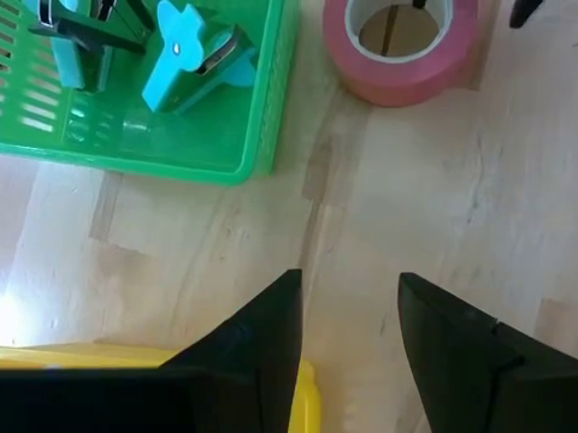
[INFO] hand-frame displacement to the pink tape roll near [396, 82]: right 0.9 inches, up 2.1 inches, forward 2.7 inches
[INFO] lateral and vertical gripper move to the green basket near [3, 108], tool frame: left 6.3 inches, up 1.7 inches
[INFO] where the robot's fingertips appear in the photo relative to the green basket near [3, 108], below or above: below
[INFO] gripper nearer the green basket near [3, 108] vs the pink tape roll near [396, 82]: pink tape roll
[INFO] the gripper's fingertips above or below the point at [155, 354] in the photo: above
